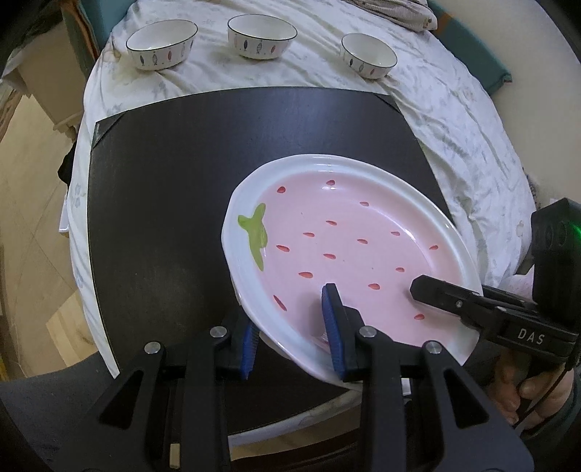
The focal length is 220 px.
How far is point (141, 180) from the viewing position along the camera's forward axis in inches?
7.41

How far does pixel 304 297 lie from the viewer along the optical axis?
12.2 cm

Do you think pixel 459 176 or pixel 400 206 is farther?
pixel 459 176

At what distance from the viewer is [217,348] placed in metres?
0.07

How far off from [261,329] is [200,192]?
163 millimetres

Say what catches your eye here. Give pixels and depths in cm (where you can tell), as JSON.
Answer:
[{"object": "crumpled blanket", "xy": [395, 11]}, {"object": "black mat", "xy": [163, 181], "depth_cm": 19.5}, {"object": "white cloth", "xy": [453, 120], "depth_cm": 37.5}, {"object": "pink strawberry plate", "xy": [348, 247], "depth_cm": 15.3}]

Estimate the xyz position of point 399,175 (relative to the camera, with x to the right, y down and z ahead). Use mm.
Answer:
(151, -82, 285)

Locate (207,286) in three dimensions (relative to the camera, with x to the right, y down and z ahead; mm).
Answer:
(-76, 48, 186)

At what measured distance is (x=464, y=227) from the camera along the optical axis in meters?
0.30

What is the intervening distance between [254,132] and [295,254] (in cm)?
17.0

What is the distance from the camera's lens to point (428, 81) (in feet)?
1.30

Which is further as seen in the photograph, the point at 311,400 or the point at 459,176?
the point at 459,176

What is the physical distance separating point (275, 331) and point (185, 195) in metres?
0.17

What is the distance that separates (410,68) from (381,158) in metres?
0.37

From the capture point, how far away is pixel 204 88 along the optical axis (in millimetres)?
235

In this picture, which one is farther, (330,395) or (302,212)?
(330,395)

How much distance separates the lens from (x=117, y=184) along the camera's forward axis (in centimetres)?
17.9

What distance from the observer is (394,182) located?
0.18 meters
